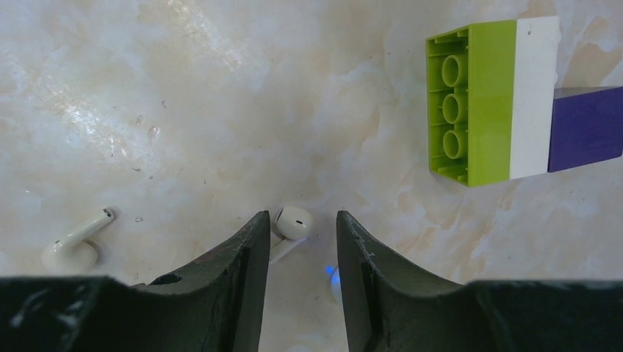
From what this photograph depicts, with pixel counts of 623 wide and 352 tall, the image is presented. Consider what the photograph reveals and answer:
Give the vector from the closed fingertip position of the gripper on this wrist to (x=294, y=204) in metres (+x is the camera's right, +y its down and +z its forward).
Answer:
(-0.004, -0.008, 0.004)

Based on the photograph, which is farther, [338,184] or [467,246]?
[467,246]

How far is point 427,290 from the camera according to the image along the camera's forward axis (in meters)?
0.065

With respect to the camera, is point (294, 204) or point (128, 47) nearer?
point (128, 47)

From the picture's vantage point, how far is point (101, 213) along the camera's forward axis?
5.28 inches

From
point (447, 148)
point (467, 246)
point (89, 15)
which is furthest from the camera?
point (467, 246)

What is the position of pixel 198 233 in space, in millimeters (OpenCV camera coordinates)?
(-53, 26, 148)

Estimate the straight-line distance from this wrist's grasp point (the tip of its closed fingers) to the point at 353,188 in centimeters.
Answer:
3.0

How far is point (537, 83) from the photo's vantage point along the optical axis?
0.126 meters

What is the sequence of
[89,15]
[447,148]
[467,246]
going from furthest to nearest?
[467,246] > [447,148] > [89,15]

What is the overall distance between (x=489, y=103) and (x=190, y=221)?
0.450 feet

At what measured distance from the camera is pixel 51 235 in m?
0.136

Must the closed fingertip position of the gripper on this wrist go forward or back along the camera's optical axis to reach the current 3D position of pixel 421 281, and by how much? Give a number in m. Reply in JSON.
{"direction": "back", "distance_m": 0.074}

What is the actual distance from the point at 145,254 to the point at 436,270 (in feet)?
0.497

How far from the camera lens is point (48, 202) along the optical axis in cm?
13.3

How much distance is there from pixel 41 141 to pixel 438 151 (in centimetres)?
17.4

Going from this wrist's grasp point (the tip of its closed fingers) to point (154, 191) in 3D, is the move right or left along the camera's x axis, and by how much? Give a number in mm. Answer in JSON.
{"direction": "left", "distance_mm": 65}

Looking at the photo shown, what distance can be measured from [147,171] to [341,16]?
0.354 ft

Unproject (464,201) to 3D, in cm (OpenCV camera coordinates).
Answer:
(8.3, 1.2, 17.1)

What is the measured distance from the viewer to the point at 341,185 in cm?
15.5

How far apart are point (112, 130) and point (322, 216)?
0.328ft

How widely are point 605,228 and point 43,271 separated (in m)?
0.306

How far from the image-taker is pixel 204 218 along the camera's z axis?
147 mm

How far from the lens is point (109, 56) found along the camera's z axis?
0.407 feet

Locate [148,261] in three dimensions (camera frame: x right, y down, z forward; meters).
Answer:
(-0.076, 0.039, 0.147)

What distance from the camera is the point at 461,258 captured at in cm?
18.0

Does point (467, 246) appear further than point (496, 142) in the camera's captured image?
Yes
